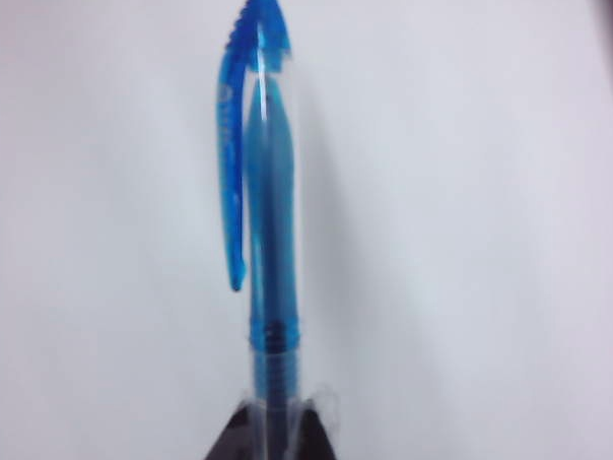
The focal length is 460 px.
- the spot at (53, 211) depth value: 6.6 in.
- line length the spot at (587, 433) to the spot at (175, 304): 6.8 in.
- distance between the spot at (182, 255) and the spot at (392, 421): 4.1 in.
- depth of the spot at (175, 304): 6.9 in.
